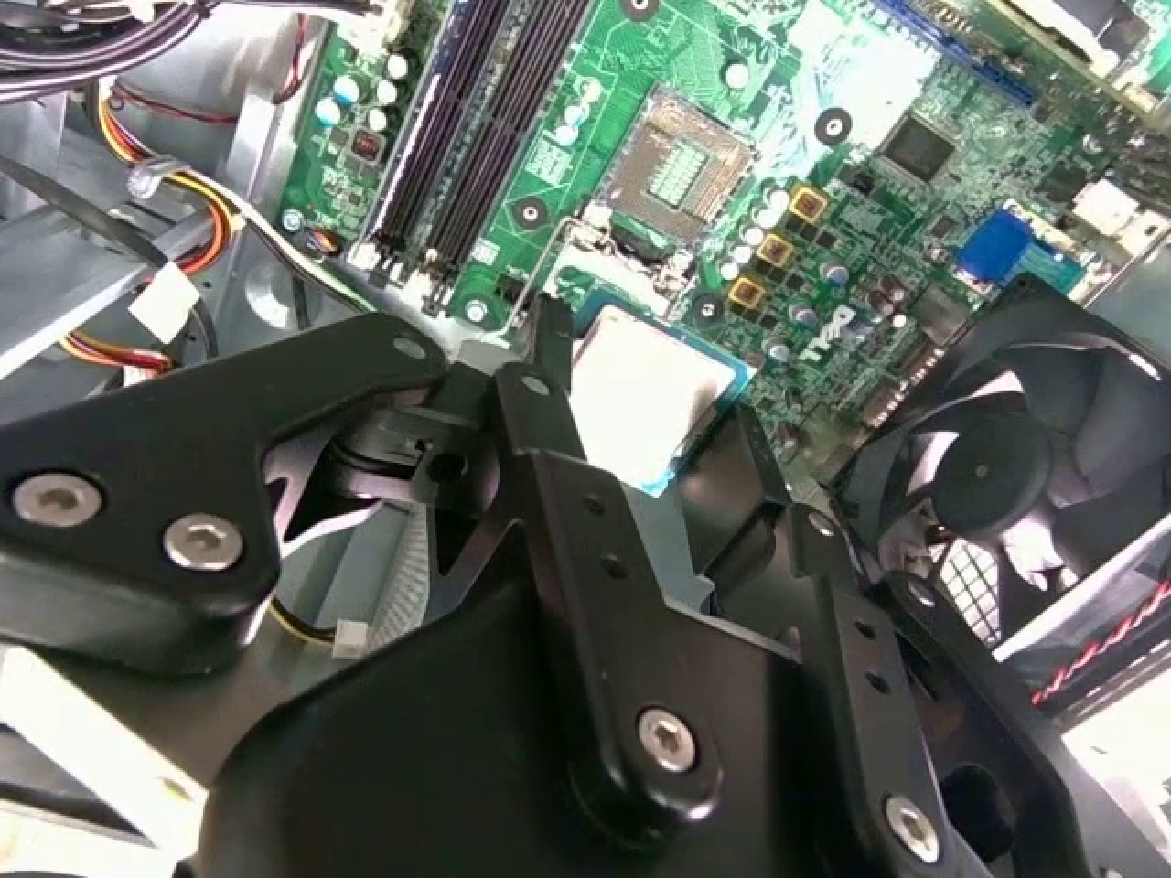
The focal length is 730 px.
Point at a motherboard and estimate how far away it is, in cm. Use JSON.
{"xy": [774, 196], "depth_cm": 24.5}
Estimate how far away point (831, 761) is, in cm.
7.5
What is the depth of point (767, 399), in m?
0.30
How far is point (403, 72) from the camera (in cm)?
22.1
